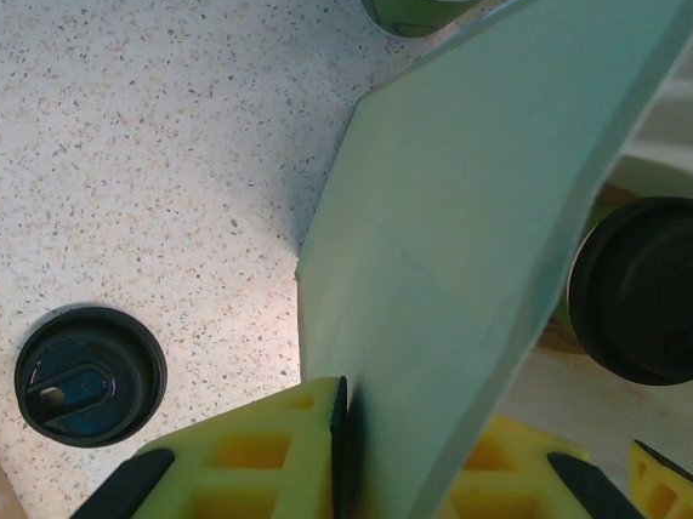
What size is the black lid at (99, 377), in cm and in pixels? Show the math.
Actual size ≈ 8.8 cm
Opposite edges: (15, 377), (165, 377)
Size in the image = 165 − 15 = 150 px
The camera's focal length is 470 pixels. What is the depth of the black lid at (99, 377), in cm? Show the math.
Distance from the camera = focal length × actual size ÷ size in the image = 470 × 8.8 ÷ 150 = 27.6 cm
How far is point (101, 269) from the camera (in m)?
0.297
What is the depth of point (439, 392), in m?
0.061
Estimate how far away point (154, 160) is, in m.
0.295
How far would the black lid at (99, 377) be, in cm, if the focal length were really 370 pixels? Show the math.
Distance from the camera = focal length × actual size ÷ size in the image = 370 × 8.8 ÷ 150 = 21.7 cm
